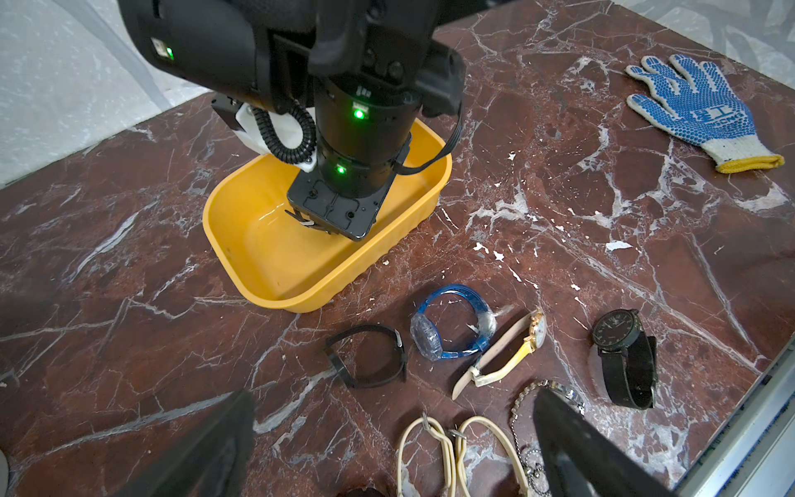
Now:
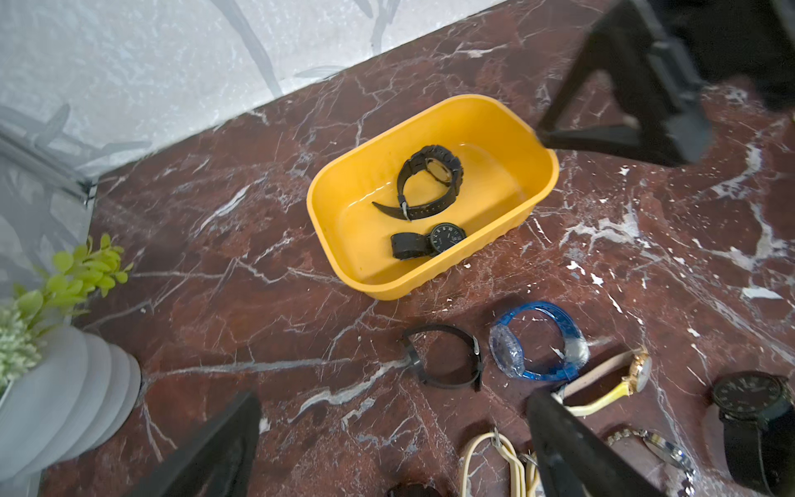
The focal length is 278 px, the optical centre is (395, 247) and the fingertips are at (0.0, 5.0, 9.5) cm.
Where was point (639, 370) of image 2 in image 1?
[536, 329]
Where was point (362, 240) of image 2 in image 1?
[278, 254]
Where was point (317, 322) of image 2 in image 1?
[235, 350]
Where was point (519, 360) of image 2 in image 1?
[437, 343]
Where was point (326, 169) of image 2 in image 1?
[223, 184]
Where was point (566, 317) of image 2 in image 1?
[475, 295]
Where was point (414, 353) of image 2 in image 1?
[337, 360]
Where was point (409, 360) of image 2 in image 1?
[335, 368]
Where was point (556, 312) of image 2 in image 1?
[466, 292]
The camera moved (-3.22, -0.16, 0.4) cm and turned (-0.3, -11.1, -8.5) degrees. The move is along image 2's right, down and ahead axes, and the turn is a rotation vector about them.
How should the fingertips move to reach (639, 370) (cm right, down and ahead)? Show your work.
Same point in image 1: (536, 329)
Lens distortion: small
Corrected for the turn = (536, 329) rotated by (0.3, 11.1, 8.5) degrees = (595, 364)
Parallax in x = 595 - 639 = -44 px
Pixels from centre = 595 - 395 = 200 px
Depth = (focal length * move right - pixels from centre * move ahead) / parallax = (278 * (-3.22) - 200 * 0.4) / (-44) = (-895.16 - 80) / (-44) = -975.16 / (-44) = 22.2 cm
Right of the camera ≈ 19.6 cm
Down from the camera ≈ 9.2 cm
Offset = (right, down, depth) - fingertips = (19.6, 9.2, 22.2) - (0.0, 5.0, 9.5) = (19.6, 4.2, 12.7) cm
Is that point where the fingertips would close? no
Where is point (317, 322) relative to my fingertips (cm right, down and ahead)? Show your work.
Same point in image 1: (235, 350)
Lens distortion: small
Corrected for the turn = (235, 350) rotated by (0.3, 11.1, 8.5) degrees = (289, 321)
Parallax in x = 289 - 317 = -28 px
Pixels from centre = 289 - 395 = -106 px
Depth = (focal length * move right - pixels from centre * move ahead) / parallax = (278 * (-3.22) - (-106) * 0.4) / (-28) = (-895.16 - (-42.4)) / (-28) = -852.76 / (-28) = 30.5 cm
Right of the camera ≈ -8.6 cm
Down from the camera ≈ 7.7 cm
Offset = (right, down, depth) - fingertips = (-8.6, 7.7, 30.5) - (0.0, 5.0, 9.5) = (-8.6, 2.7, 21.0) cm
Is that point where the fingertips would close? no
